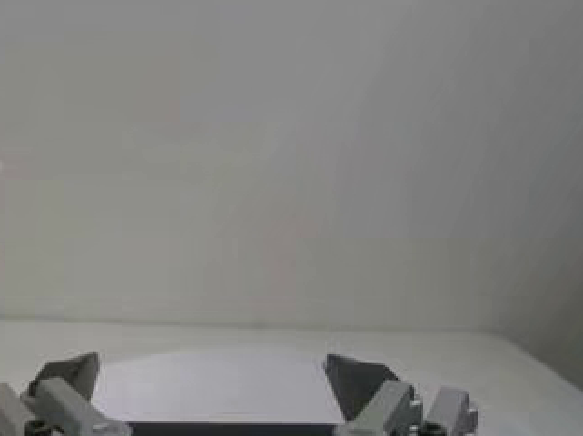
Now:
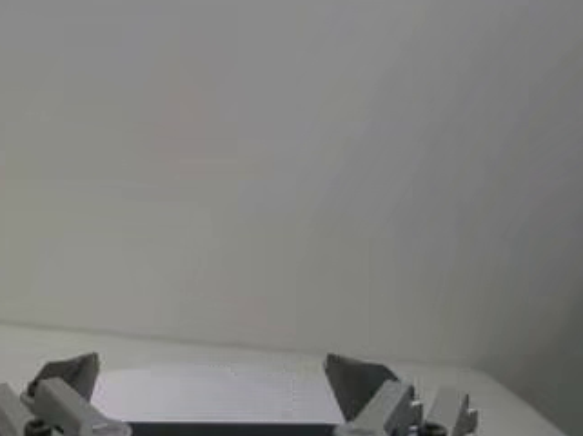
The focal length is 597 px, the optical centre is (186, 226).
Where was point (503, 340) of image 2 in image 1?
[520, 303]
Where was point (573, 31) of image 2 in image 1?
out of view
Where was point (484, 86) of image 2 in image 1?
[486, 51]
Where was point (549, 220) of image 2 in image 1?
[559, 181]
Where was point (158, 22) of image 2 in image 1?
[157, 12]
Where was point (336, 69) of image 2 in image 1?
[337, 46]
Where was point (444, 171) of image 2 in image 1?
[450, 140]
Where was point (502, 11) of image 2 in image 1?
out of view
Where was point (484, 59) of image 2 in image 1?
[484, 24]
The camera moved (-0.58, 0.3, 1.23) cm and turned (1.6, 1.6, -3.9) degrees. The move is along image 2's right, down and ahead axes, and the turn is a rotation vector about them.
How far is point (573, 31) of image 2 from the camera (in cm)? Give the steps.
In image 1: out of view, so can't triangulate
Depth by eye ≈ 63.9 cm
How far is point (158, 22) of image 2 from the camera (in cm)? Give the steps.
In image 1: (157, 12)
Lens distortion: small
Without the rotation = (157, 12) rotated by (-1.6, -1.6, 3.9) degrees = (155, 28)
Parallax in y = 28 - 22 = 6 px, too small to triangulate
Depth by eye ≈ 66.5 cm
